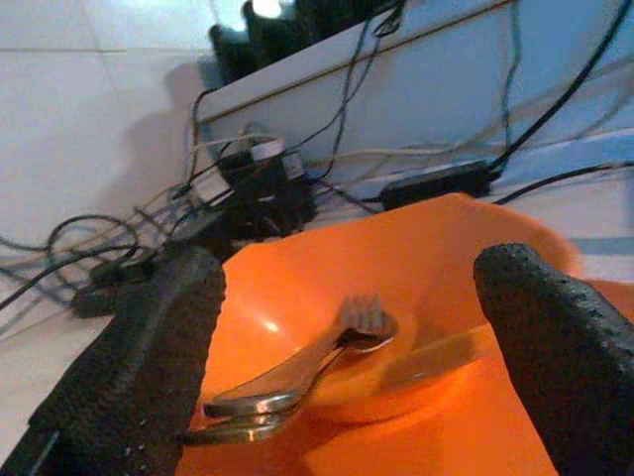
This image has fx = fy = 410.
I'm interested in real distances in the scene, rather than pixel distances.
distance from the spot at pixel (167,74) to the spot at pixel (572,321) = 74.1 cm
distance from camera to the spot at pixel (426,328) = 21.5 cm
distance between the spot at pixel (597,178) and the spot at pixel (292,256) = 31.9 cm
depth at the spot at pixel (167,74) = 67.6 cm
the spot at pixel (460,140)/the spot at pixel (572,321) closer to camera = the spot at pixel (572,321)
